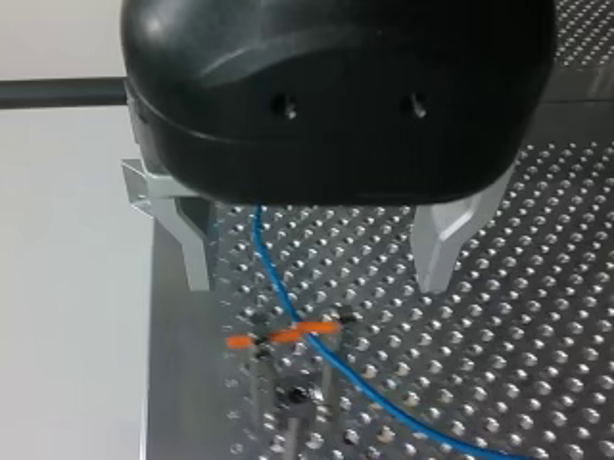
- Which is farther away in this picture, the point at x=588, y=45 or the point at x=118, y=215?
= point at x=588, y=45
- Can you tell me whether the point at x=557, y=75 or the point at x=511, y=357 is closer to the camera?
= point at x=511, y=357
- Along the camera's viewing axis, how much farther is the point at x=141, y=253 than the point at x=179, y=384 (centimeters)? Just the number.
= 10.3
